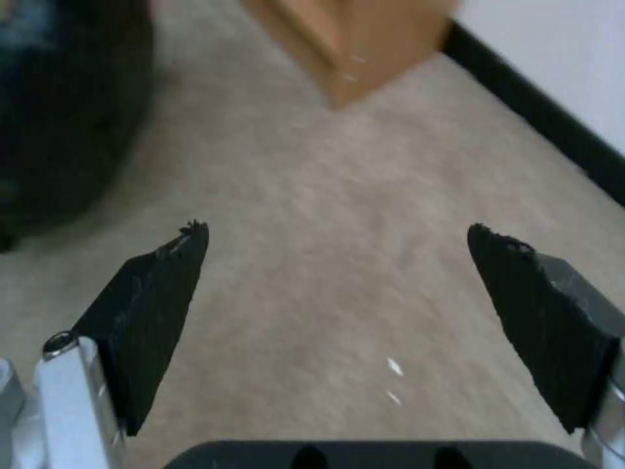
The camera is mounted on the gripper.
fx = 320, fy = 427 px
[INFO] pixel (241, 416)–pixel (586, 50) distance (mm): 634
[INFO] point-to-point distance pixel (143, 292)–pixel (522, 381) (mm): 387
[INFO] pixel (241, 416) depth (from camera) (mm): 270
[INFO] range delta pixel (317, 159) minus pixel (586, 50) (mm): -64
